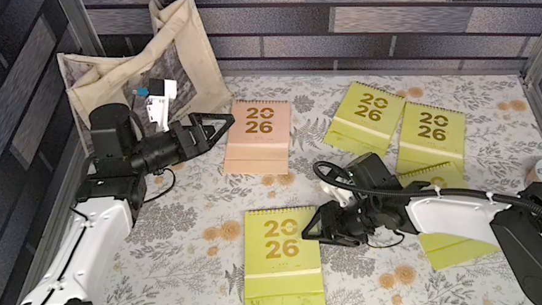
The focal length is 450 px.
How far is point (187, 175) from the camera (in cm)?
103.6
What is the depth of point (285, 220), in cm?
93.3
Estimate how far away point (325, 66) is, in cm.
127.6
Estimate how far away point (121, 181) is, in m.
0.63
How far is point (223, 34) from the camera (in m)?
1.19
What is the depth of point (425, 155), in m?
1.07
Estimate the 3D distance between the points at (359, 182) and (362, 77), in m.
0.51
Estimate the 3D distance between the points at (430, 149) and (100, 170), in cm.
73.8
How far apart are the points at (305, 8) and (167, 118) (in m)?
0.54
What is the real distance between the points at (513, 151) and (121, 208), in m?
0.90
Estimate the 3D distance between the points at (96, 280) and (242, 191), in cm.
52.4
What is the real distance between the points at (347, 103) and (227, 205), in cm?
40.4
